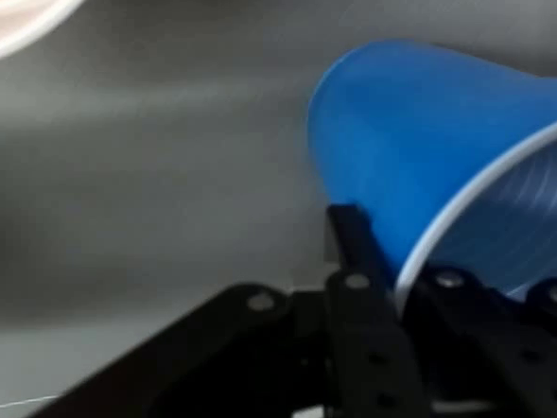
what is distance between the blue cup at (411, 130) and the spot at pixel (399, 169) 0.5 inches
